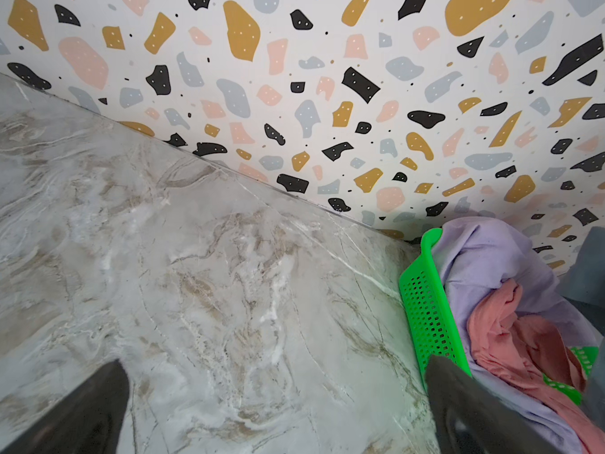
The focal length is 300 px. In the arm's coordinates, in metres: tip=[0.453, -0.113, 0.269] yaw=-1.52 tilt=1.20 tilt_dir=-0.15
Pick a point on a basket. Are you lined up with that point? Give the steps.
Basket: at (431, 324)
Spot straight below the gripper: (149, 440)
Error right in the picture ≈ 0.338 m
Error up in the picture ≈ 0.124 m
Picture right, in the arm's axes = (cos(yaw), sin(yaw)) = (cos(-1.52), sin(-1.52)) = (0.051, -0.999)
Picture up, in the arm's axes = (-sin(yaw), cos(yaw)) = (0.999, 0.051)
Move = error right × picture right + error up × picture up = 0.338 × (0.051, -0.999) + 0.124 × (0.999, 0.051) = (0.141, -0.331) m
Goal = tip + move = (0.453, -0.113) + (0.141, -0.331) = (0.594, -0.444) m
Length of the move = √(0.141² + (-0.331)²) = 0.360 m
Lined up (within 0.02 m)? 0.360 ≥ 0.02, so no
